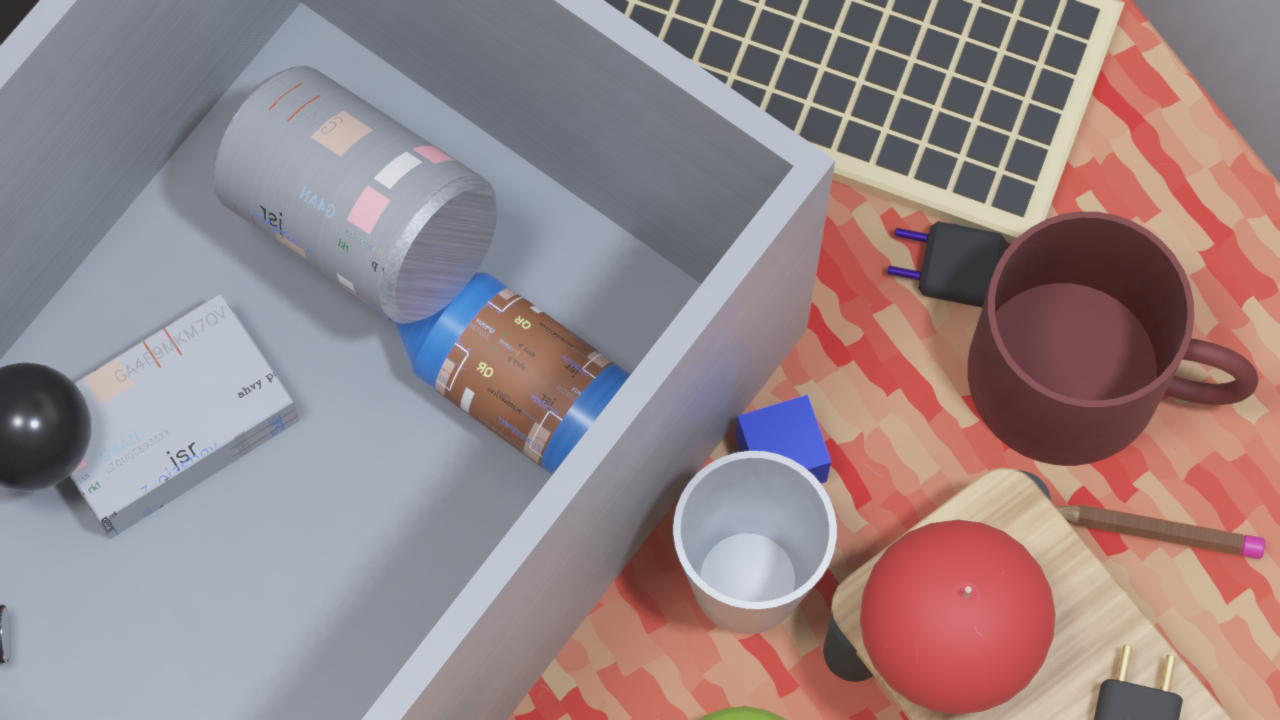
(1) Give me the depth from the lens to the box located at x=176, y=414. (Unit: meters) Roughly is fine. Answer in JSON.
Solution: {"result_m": 1.5}
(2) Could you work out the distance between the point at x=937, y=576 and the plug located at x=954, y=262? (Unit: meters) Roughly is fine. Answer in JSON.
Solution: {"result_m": 0.2}
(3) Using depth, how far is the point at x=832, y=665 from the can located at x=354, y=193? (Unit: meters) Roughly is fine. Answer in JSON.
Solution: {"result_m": 0.3}
